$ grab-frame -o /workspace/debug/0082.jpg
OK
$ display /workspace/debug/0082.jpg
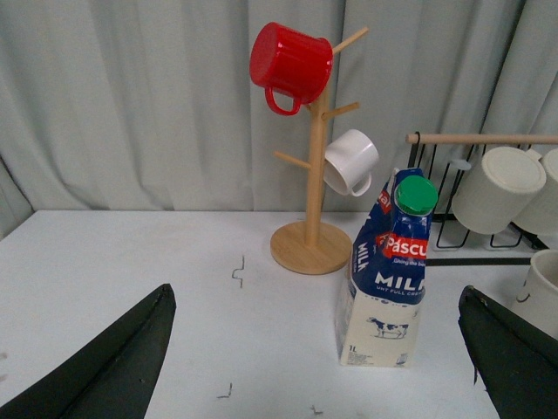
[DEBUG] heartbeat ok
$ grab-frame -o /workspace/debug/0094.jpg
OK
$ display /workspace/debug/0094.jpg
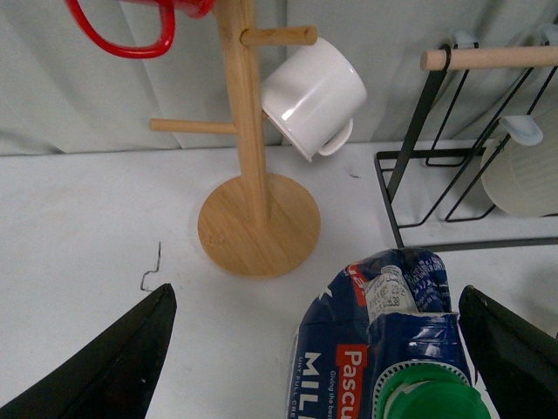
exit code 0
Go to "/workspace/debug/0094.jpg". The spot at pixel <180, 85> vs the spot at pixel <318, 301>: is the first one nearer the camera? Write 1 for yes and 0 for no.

0

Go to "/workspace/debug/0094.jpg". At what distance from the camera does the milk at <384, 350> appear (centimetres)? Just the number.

10.6

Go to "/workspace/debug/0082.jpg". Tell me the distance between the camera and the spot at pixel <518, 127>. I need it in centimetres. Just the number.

52.7

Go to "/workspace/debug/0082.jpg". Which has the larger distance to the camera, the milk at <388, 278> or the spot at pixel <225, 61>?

spot at pixel <225, 61>

